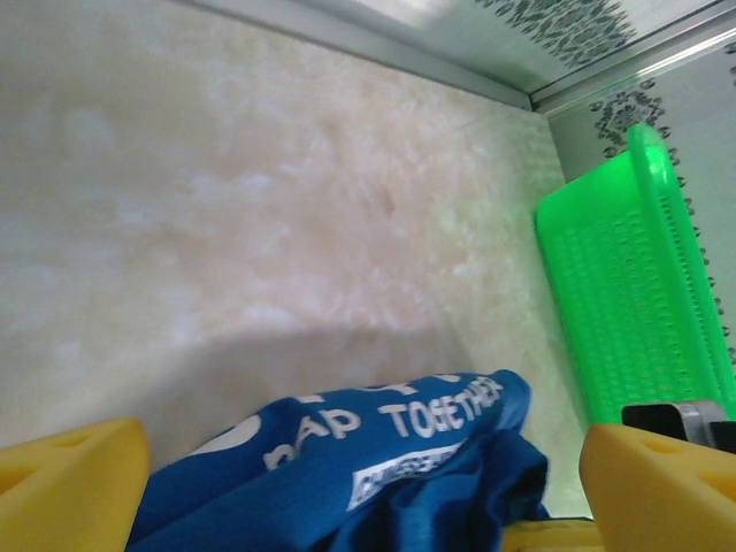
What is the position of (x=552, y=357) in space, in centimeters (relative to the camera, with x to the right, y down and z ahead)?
(15.8, 6.4, 37.1)

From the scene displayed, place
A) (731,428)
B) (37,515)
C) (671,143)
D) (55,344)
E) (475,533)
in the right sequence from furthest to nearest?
(671,143), (731,428), (475,533), (55,344), (37,515)

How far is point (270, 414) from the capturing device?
14.5cm

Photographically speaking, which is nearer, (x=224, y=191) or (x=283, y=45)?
(x=224, y=191)

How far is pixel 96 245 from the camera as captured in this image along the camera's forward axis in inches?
5.05

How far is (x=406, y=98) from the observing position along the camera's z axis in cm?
28.3

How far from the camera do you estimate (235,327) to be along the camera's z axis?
0.513ft

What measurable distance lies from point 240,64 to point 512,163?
28.3cm

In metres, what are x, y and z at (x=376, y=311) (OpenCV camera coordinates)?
(0.008, 0.015, 0.215)

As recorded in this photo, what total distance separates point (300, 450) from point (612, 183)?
32.7 cm

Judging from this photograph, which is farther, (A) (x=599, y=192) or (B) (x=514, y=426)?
(A) (x=599, y=192)

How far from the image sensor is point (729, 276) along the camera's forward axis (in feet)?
1.652

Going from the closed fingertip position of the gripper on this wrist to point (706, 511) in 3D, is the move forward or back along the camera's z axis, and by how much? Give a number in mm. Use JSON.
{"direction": "back", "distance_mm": 32}

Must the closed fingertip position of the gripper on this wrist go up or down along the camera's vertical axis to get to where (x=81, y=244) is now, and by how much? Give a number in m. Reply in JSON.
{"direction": "up", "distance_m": 0.044}

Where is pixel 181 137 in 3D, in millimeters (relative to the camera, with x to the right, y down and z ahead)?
(-62, -49, 156)

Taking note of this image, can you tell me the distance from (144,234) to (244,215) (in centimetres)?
4.0

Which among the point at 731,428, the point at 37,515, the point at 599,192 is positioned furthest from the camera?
the point at 599,192

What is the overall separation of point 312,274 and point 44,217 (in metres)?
0.096

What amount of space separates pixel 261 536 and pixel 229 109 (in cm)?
14.7

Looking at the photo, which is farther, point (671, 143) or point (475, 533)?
point (671, 143)

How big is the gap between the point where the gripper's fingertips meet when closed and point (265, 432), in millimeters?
55

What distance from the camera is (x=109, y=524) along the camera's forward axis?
0.082 m

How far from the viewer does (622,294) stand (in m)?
0.351

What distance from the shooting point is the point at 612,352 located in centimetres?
37.0

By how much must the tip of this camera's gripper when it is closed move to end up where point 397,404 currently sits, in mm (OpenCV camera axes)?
(13, 11, 72)

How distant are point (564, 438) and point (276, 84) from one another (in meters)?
0.327

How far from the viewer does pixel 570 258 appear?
37.9 centimetres
